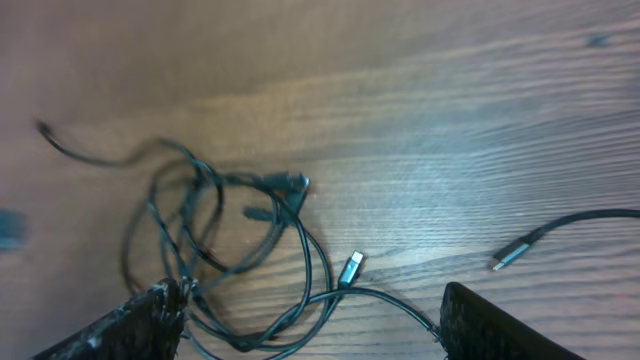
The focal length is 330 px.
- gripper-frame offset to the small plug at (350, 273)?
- 0.025 m to the right; 0.100 m down; 0.127 m forward.
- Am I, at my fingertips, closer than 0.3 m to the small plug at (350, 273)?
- Yep.
